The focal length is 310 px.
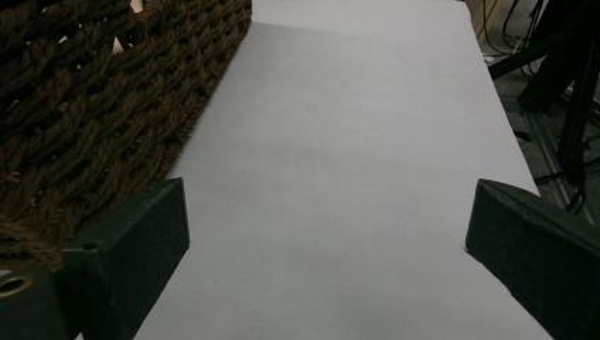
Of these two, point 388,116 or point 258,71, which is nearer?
point 388,116

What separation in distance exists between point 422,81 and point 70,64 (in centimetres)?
22.3

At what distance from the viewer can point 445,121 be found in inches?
8.28

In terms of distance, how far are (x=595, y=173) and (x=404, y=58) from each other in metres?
1.195

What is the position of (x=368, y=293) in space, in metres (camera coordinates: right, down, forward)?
(0.031, 0.055, 0.135)

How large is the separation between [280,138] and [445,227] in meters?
0.107

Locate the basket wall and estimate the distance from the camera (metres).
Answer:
[84, 106], 0.112 metres

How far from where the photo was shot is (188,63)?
184 millimetres

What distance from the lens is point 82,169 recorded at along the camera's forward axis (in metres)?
0.115

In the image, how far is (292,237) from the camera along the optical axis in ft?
0.499

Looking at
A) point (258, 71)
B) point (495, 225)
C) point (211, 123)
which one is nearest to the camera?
point (495, 225)

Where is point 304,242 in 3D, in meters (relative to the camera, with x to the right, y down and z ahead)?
(0.003, 0.036, 0.150)

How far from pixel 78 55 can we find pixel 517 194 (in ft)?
0.464

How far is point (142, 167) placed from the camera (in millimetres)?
151

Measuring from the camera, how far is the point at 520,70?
1.356 meters

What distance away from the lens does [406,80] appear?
9.42 inches

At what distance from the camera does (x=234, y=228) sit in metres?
0.154
